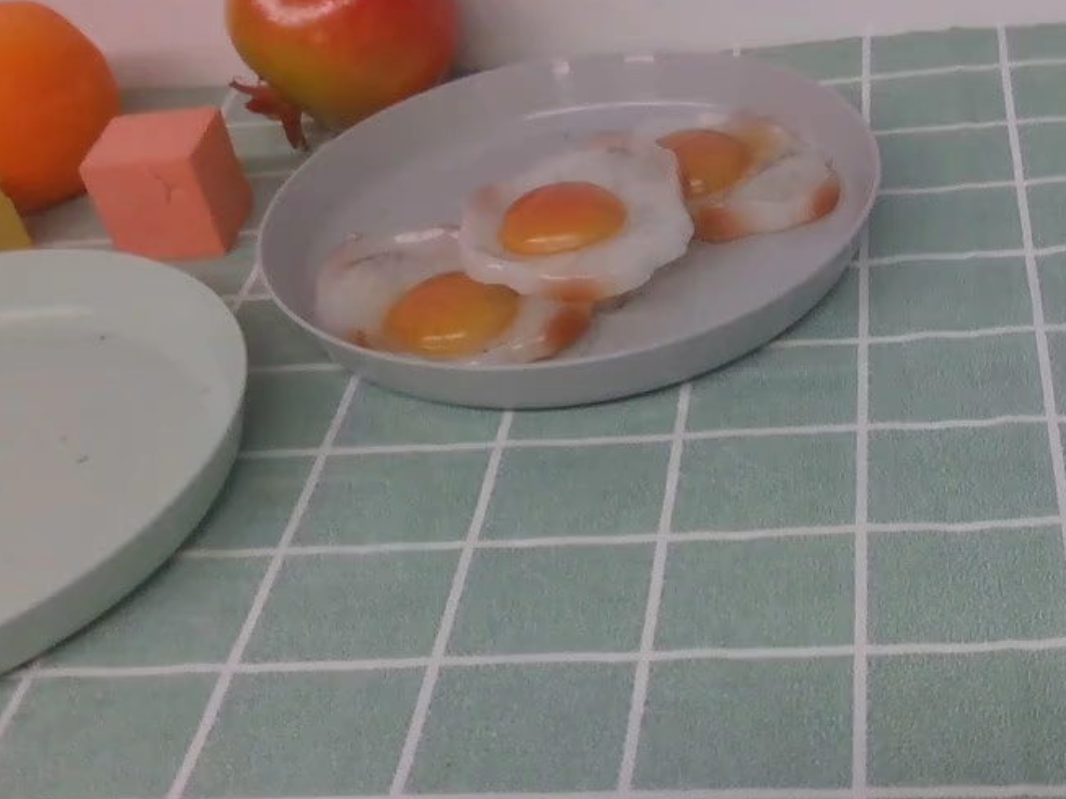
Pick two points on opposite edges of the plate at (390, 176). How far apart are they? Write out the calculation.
Physical size ≈ 18.3 cm
Edge pixels: (259, 257), (870, 208)
Apparent size = √((870 - 259)² + (257 - 208)²) = 613 px
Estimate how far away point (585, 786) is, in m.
0.30
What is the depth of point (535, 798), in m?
0.30
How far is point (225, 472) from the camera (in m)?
0.38
